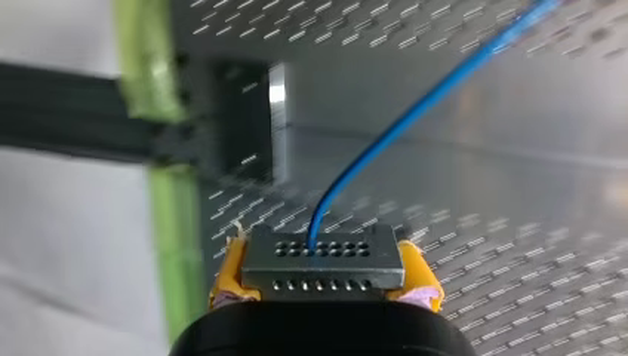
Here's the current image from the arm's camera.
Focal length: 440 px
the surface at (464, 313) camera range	35.8 centimetres
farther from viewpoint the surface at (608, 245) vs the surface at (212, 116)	The surface at (212, 116)
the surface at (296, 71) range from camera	33.5 centimetres
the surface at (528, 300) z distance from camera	33.7 centimetres
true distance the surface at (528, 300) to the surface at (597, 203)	8.8 centimetres
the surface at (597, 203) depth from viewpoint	29.8 centimetres
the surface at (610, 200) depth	29.5 centimetres
